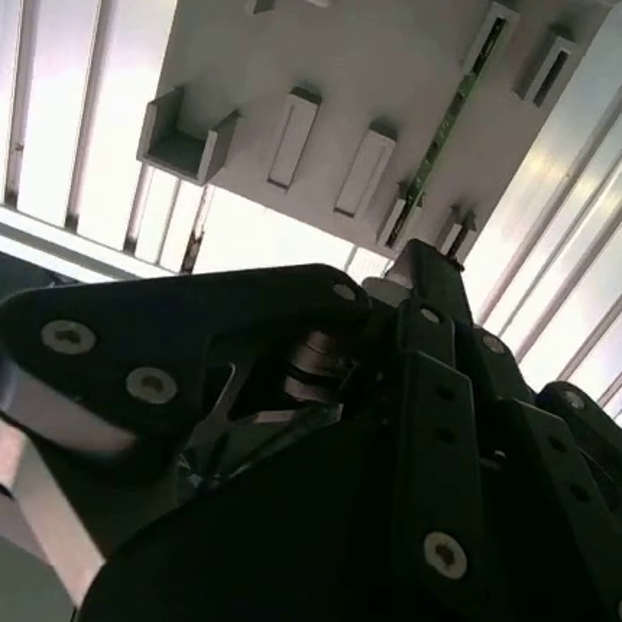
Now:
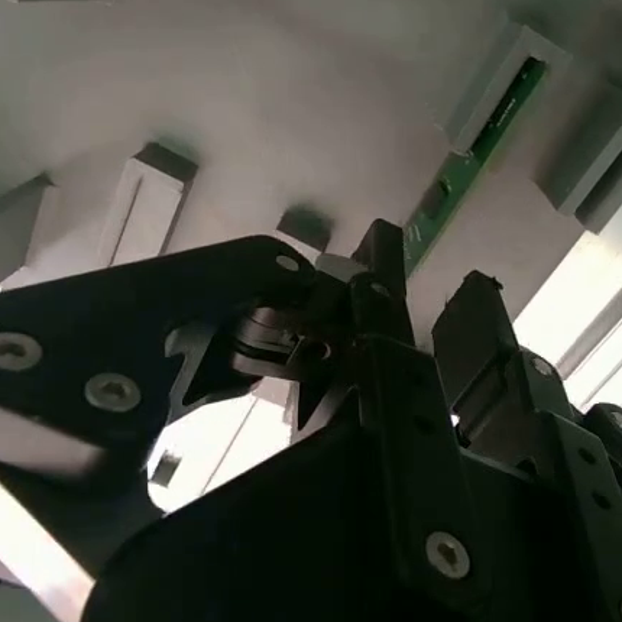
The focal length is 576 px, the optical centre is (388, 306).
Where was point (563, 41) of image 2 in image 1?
[520, 7]
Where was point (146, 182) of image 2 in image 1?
[296, 108]
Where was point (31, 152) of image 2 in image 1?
[230, 98]
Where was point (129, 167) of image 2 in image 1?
[286, 99]
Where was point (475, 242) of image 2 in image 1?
[482, 130]
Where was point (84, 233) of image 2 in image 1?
[257, 144]
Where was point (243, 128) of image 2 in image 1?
[347, 73]
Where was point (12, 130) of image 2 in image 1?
[221, 87]
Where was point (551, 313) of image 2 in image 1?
[535, 176]
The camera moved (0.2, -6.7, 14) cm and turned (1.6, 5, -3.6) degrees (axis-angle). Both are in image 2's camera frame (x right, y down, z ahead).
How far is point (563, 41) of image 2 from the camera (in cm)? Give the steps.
Same point in image 1: (520, 7)
Lens distortion: small
With the camera's turn undone = (520, 7) rotated by (-1.6, -5, 3.6) degrees = (484, 39)
Parallax in x = 484 − 563 = -79 px
Pixels from centre = 484 − 388 = 96 px
Depth = (focal length × move right − pixels from centre × move ahead) / parallax = (576 × 0.2 − 96 × 14) / (-79) = (115.2 − 1344) / (-79) = -1228.8 / (-79) = 15.6 cm
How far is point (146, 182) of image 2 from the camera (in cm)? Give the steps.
Same point in image 1: (296, 108)
Lens distortion: small
With the camera's turn undone = (296, 108) rotated by (-1.6, -5, 3.6) degrees = (257, 116)
Parallax in x = 257 − 146 = 111 px
Pixels from centre = 257 − 388 = -131 px
Depth = (focal length × move right − pixels from centre × move ahead) / parallax = (576 × 0.2 − (-131) × 14) / 111 = (115.2 − (-1834)) / 111 = 1949.2 / 111 = 17.6 cm
